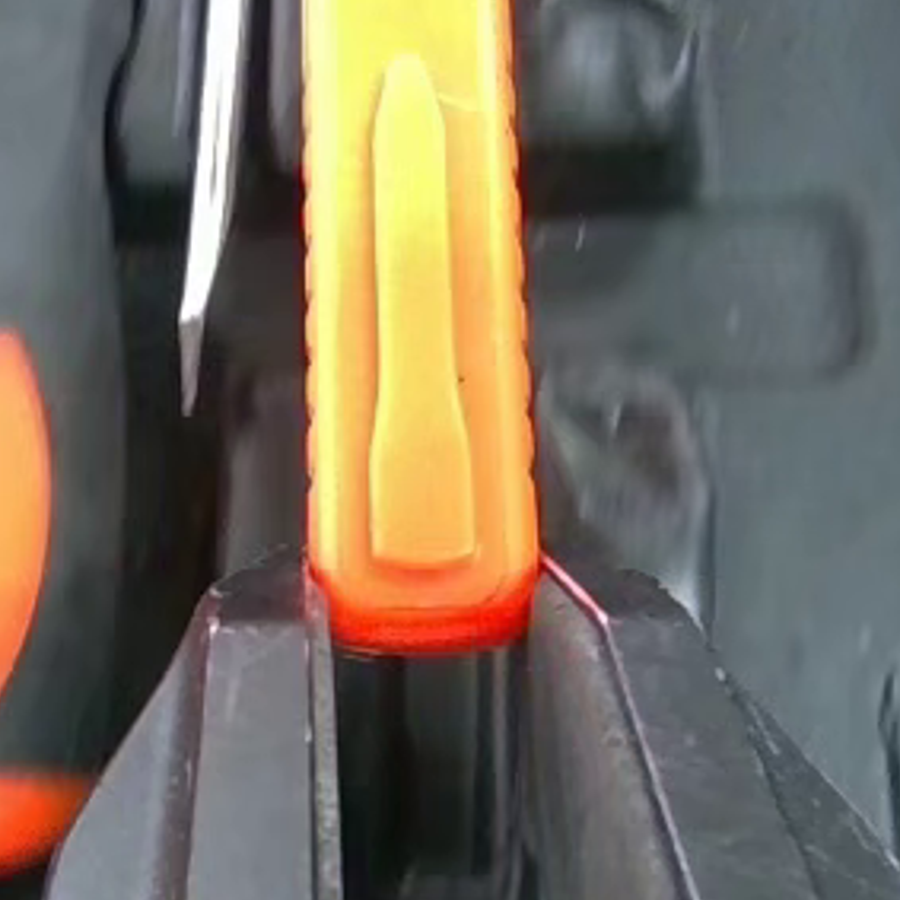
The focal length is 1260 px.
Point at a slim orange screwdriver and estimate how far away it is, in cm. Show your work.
Location: (415, 214)
Edge pixels: (307, 208), (517, 197)
Size in pixels = sqrt((517 - 307)**2 + (208 - 197)**2) = 210 px
Physical size ~ 1.6 cm
Distance from the camera = focal length * physical size / size in pixels = 1260 * 1.6 / 210 = 9.6 cm
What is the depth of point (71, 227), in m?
0.122
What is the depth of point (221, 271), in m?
0.128
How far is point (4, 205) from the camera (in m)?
0.122
